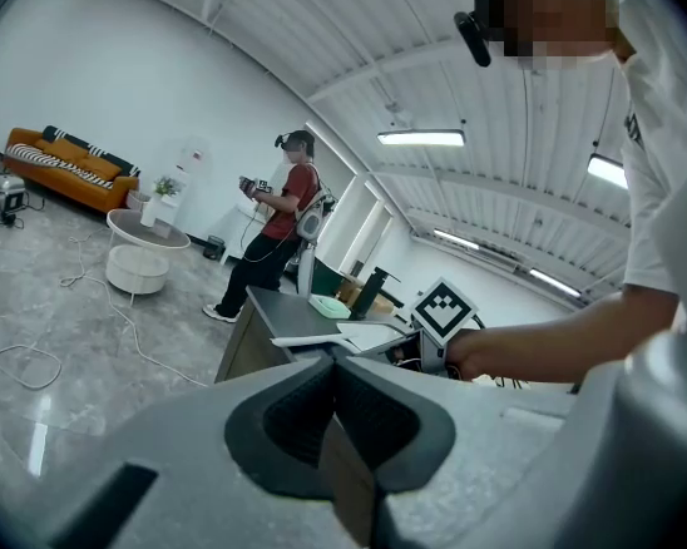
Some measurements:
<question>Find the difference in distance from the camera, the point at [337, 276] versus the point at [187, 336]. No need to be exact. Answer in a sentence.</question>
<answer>The depth of the point at [337, 276] exceeds that of the point at [187, 336] by 2692 mm.</answer>
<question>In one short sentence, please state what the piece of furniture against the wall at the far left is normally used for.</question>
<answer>It is normally used for sitting or reclining.</answer>
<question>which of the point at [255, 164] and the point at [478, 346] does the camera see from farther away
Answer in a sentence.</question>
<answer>Out of the point at [255, 164] and the point at [478, 346], the one further from the camera is the point at [255, 164].</answer>
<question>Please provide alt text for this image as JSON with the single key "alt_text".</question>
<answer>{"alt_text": "Wide-angle view past a gripper's jaws into a white-walled room, with one person standing in the background wearing a cap and another person's arm reaching in from the right beside a black-and-white square marker."}</answer>
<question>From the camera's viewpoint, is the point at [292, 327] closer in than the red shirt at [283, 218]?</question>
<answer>Yes.</answer>
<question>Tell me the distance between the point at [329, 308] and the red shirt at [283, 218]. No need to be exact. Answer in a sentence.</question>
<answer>The estimated distance from the red shirt at [283, 218] to the point at [329, 308] is 877 mm.</answer>
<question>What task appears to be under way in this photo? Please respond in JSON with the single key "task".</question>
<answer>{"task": "People appear to be operating or testing hand-held gripper devices in an indoor room."}</answer>
